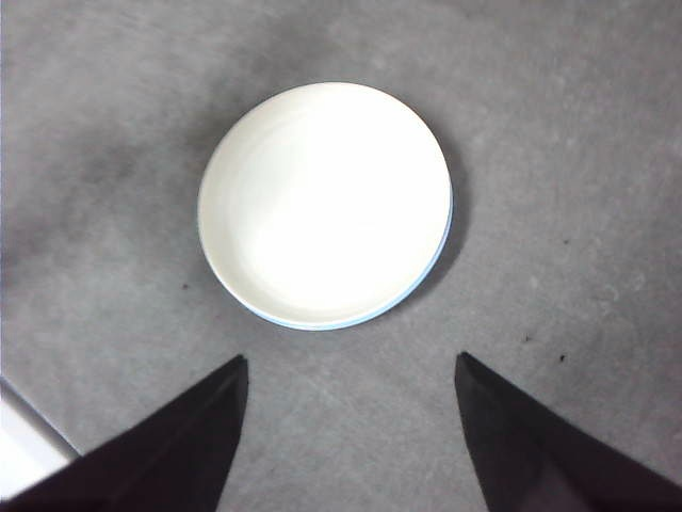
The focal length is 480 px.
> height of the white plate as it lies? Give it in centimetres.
3.3 cm
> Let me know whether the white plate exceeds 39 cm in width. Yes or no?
no
